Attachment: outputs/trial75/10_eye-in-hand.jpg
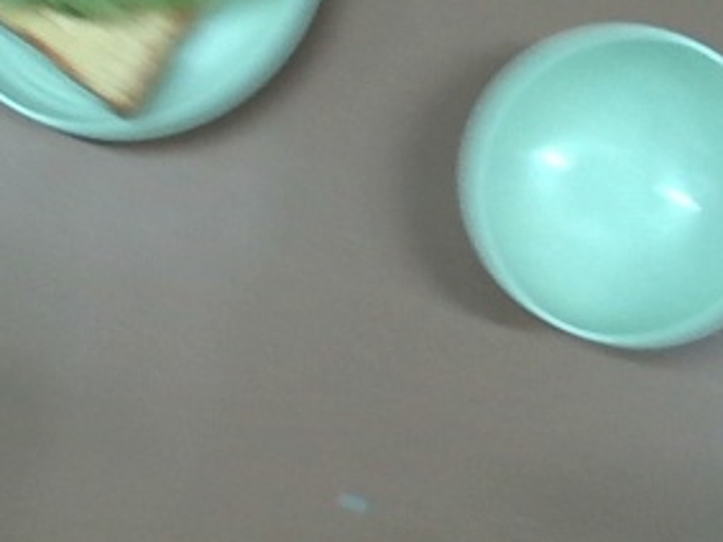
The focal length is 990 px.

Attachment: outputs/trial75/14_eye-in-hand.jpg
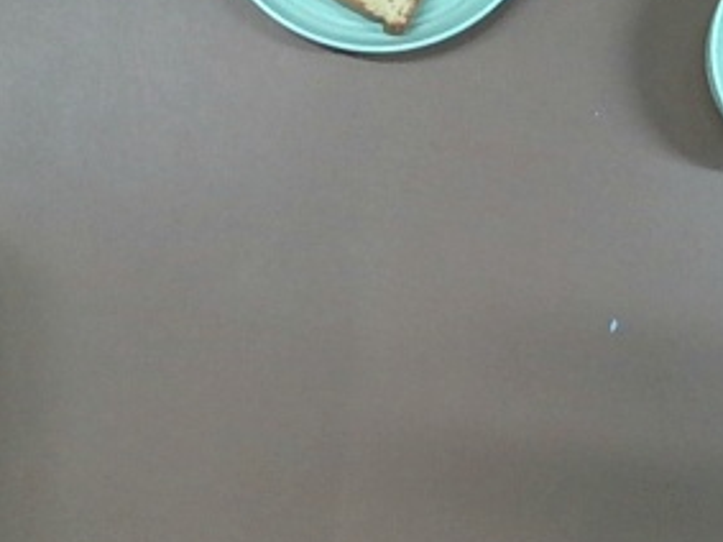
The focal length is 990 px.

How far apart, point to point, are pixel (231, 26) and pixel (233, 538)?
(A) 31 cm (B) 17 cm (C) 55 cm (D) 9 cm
(A)
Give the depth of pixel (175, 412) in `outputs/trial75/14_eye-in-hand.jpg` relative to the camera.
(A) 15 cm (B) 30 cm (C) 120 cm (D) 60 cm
(D)
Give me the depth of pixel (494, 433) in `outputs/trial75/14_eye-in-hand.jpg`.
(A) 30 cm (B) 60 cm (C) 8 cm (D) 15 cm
(B)
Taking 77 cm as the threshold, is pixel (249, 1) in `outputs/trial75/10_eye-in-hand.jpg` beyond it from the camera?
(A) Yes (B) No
(B)
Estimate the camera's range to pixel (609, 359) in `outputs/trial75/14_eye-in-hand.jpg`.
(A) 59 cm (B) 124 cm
(A)
